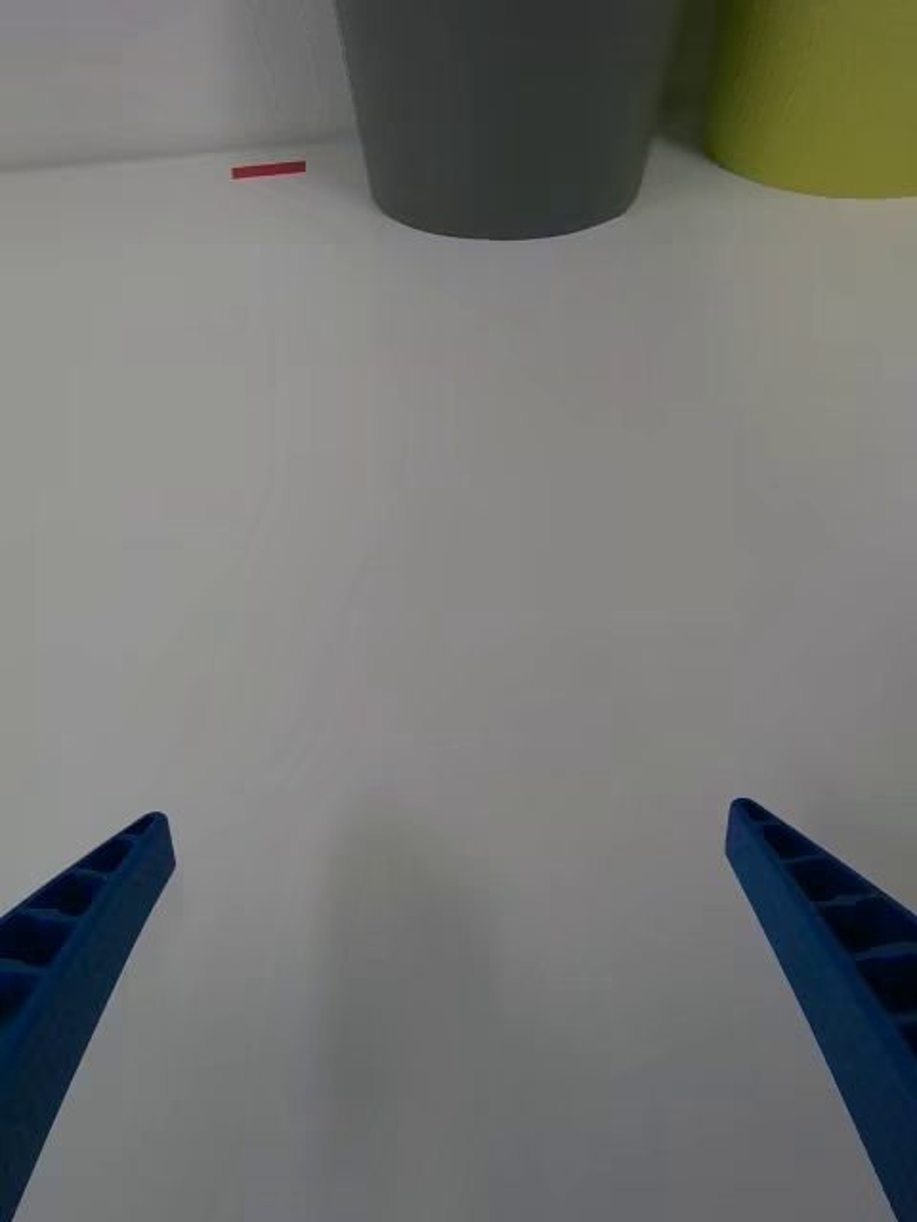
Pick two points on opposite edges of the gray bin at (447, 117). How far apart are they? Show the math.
Physical span ≈ 14.9 cm
Edges: (358, 119), (652, 119)
Span in pixels = 652 - 358 = 294 px
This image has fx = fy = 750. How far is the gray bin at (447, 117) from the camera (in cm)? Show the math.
Depth = focal length × physical span / span in pixels = 750 × 14.9 / 294 = 38.0 cm
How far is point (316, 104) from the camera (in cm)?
47.2
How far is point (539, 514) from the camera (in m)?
0.24
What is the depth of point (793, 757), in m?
0.18
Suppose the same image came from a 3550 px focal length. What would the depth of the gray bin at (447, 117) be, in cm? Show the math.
Depth = focal length × physical span / span in pixels = 3550 × 14.9 / 294 = 179.9 cm
